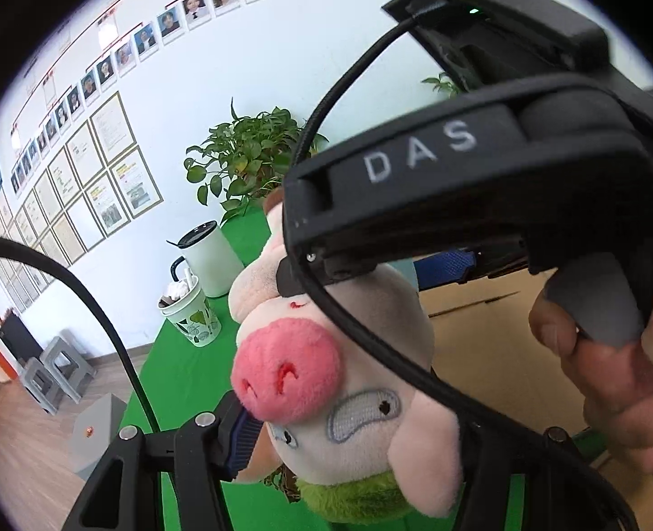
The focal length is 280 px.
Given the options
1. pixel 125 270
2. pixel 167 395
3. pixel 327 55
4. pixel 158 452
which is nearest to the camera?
pixel 158 452

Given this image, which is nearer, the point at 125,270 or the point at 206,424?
the point at 206,424

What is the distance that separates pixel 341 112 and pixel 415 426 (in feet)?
3.793

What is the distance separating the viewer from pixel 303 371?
0.239 feet

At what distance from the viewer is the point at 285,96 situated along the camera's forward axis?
0.902 m

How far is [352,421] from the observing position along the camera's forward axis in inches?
2.95

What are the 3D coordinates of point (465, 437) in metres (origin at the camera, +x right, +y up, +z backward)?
(0.041, -0.050, -0.063)

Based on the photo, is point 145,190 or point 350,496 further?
point 145,190

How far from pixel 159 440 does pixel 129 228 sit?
4.773ft

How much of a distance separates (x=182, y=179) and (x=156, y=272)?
1.819 ft

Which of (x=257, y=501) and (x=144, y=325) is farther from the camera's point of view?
(x=144, y=325)

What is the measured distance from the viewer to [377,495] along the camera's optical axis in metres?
0.074

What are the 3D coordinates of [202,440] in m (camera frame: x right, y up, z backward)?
(-0.038, -0.051, -0.064)

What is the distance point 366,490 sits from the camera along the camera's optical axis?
0.075 m

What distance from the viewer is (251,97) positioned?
35.14 inches

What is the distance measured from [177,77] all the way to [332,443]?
124.9cm

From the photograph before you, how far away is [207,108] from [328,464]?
1172mm

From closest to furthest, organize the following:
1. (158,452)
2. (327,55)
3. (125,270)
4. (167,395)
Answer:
(158,452)
(167,395)
(327,55)
(125,270)

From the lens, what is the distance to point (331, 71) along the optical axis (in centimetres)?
85.9

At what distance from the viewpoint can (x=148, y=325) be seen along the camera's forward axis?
148.7 centimetres

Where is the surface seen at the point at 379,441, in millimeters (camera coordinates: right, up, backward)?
(16, -55, -73)

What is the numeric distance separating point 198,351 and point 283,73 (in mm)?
976

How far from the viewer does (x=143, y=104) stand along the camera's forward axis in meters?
0.836
